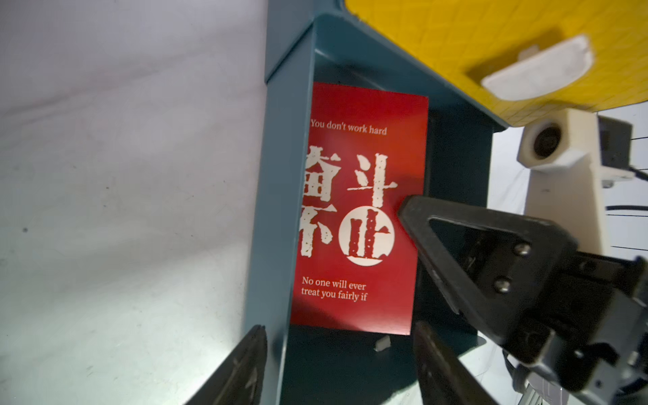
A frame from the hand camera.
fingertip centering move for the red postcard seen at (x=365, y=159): 2.2 centimetres right, 4.4 centimetres up
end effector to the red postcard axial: 8.5 centimetres
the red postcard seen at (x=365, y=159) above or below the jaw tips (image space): above
